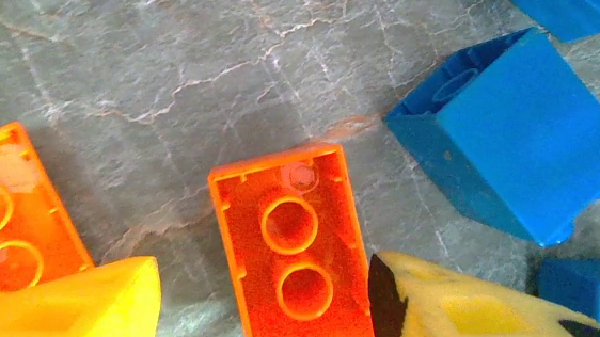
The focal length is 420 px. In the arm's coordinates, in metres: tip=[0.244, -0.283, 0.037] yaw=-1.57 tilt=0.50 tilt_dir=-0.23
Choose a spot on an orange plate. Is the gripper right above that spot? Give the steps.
Orange plate: at (329, 319)
Spot straight below the gripper: (253, 252)
Gap right in the image: about 0.019 m
Gap up in the image: about -0.017 m
Image right, in the arm's axes = (cos(yaw), sin(yaw)) = (cos(-1.57), sin(-1.57)) = (0.001, -1.000)
Image up, in the arm's axes = (-sin(yaw), cos(yaw)) = (1.000, 0.001)
Move = gap right * image right + gap up * image up = 0.019 * (0.001, -1.000) + (-0.017) * (1.000, 0.001) = (-0.017, -0.019) m
Target = tip + move = (0.244, -0.283) + (-0.017, -0.019) = (0.227, -0.302) m
Distance to move = sqrt((-0.017)^2 + (-0.019)^2) = 0.025 m
Lined up (within 0.02 m)? 0.025 >= 0.02, so no
